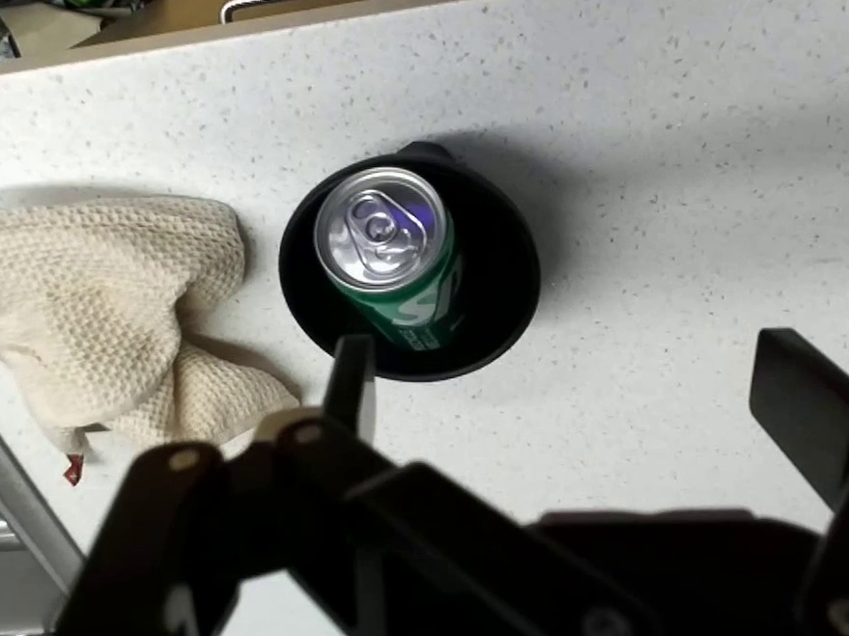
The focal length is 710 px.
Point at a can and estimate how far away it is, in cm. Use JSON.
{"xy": [383, 229], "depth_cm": 28.6}
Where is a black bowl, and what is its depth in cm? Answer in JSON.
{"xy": [499, 285], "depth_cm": 35.2}
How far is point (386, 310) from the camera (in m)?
0.31
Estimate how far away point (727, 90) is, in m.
0.33
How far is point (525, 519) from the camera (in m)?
0.51
